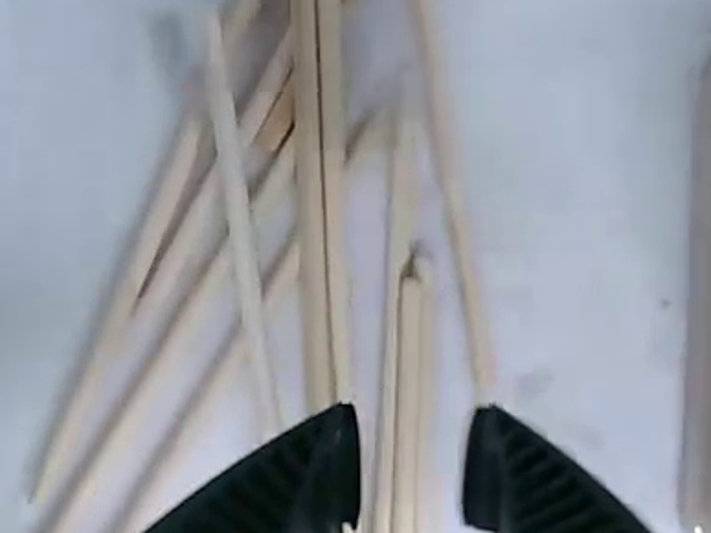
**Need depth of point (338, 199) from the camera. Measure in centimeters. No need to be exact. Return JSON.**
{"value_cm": 21}

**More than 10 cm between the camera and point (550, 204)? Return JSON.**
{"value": true}

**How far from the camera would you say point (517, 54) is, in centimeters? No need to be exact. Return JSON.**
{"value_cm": 21}

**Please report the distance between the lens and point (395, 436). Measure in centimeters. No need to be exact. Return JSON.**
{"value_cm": 21}

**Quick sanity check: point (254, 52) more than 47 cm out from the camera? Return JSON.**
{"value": false}

